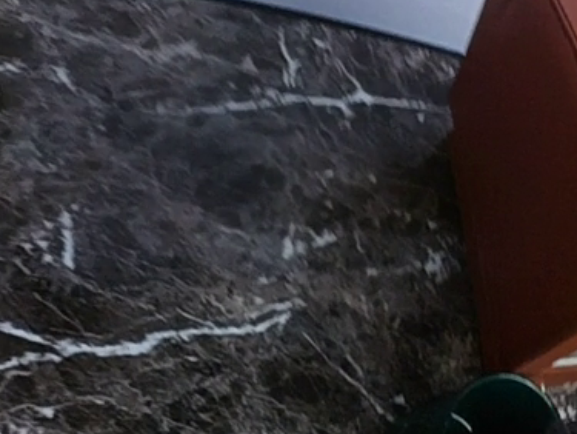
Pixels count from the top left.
Operator: What's the spatial distance between point (119, 128) and point (428, 423)? I need it in centimetres.
Robot: 28.3 cm.
Operator: How far from the camera would you say point (119, 128) is? I need it in centimetres.
Robot: 36.8 cm.
Operator: How far from point (373, 431) is point (34, 40)? I need it in centimetres.
Robot: 38.3 cm.
Operator: How far is point (157, 251) from point (285, 248)? I need it in centimetres.
Robot: 8.7 cm.
